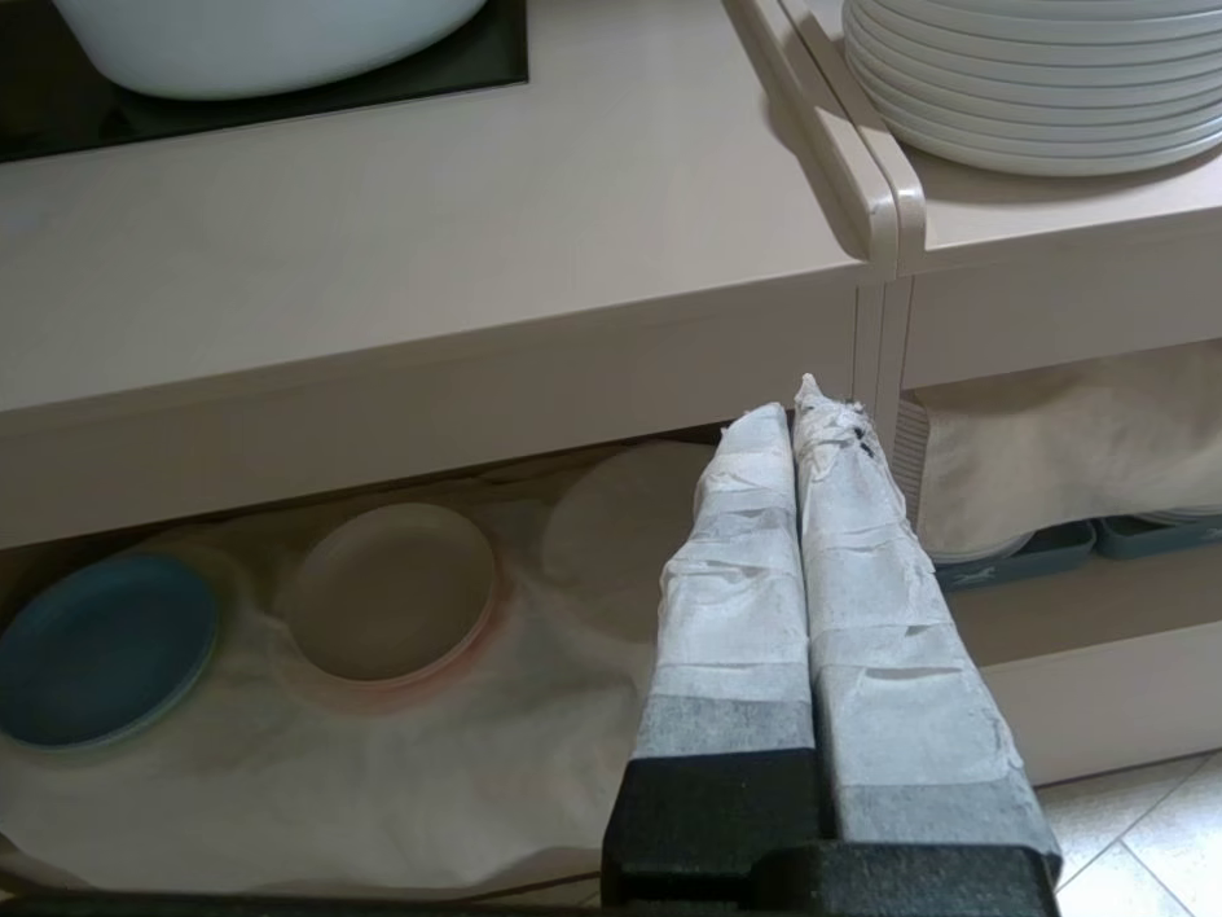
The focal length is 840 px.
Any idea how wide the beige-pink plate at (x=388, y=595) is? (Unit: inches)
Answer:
Around 7.6 inches across.
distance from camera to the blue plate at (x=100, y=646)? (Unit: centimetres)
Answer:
The depth is 78.1 centimetres.
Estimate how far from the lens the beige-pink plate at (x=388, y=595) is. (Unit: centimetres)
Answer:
The beige-pink plate at (x=388, y=595) sits about 80.0 centimetres away.
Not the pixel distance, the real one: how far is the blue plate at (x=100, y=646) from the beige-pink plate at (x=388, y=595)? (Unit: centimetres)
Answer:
The distance is about 27.4 centimetres.
